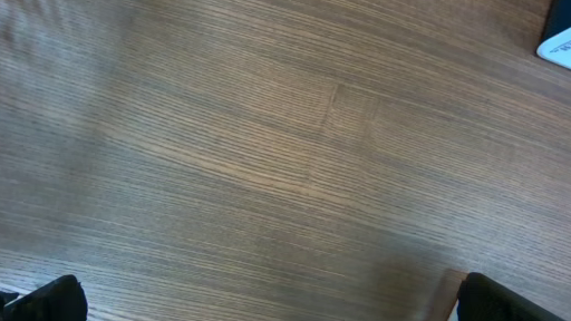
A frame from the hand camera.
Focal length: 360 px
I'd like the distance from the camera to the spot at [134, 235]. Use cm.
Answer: about 27.1 cm
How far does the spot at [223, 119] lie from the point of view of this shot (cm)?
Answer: about 28.3 cm
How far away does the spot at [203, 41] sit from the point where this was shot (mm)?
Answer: about 280 mm
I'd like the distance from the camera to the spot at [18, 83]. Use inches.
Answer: about 10.2 in
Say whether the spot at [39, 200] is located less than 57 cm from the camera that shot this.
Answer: yes
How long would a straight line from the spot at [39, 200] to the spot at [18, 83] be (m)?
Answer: about 0.087 m
